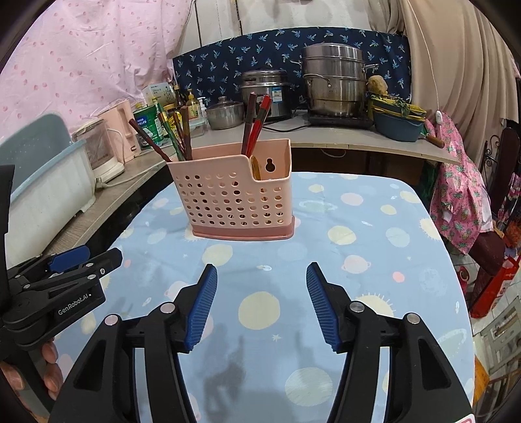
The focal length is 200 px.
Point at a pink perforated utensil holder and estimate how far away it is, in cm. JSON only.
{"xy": [230, 206], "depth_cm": 29.8}
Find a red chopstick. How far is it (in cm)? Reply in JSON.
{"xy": [266, 102], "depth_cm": 24.8}
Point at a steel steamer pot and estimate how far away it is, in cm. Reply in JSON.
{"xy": [333, 69], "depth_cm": 58.1}
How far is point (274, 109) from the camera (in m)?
0.826
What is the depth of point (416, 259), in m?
0.240
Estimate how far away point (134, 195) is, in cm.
60.7
